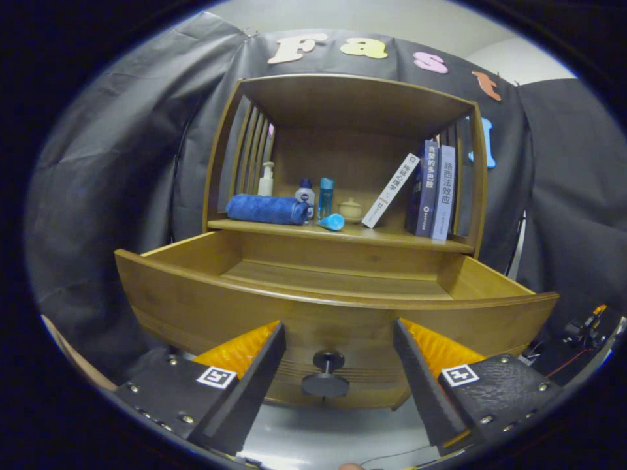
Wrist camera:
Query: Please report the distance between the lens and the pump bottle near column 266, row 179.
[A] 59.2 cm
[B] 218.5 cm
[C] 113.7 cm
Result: [A] 59.2 cm
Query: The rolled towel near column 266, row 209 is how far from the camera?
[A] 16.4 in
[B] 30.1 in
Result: [A] 16.4 in
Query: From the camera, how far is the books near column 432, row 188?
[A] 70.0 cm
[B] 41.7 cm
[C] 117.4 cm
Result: [B] 41.7 cm
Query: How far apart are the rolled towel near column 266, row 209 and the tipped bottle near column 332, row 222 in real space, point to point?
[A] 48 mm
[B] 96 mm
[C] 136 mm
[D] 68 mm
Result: [C] 136 mm
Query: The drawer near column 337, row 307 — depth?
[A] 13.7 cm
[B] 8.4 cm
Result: [A] 13.7 cm
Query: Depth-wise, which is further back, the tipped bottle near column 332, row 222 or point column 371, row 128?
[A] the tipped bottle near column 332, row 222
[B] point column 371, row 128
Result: [B] point column 371, row 128
